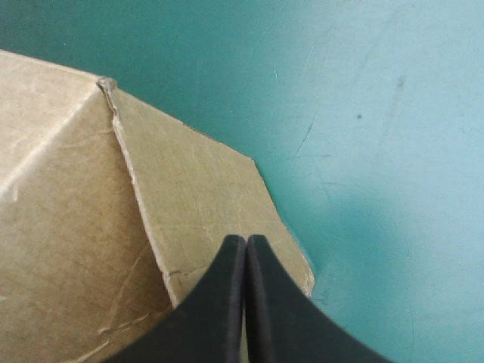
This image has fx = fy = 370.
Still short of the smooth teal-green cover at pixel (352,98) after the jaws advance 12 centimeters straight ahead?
yes
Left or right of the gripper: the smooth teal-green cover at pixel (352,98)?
right
